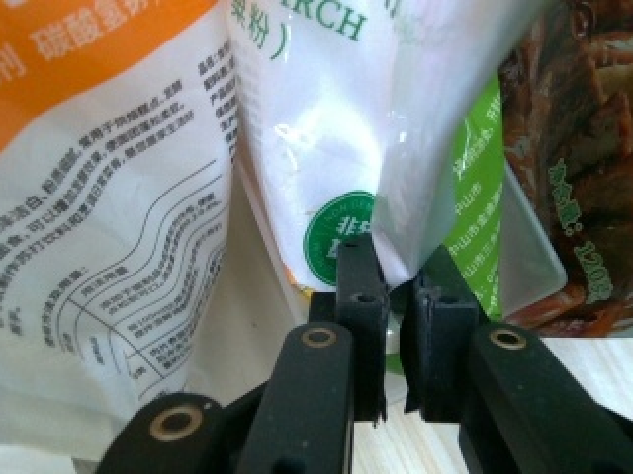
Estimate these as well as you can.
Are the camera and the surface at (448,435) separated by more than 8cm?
Yes.
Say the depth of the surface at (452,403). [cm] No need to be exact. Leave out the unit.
8
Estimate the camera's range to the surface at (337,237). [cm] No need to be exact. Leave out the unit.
10
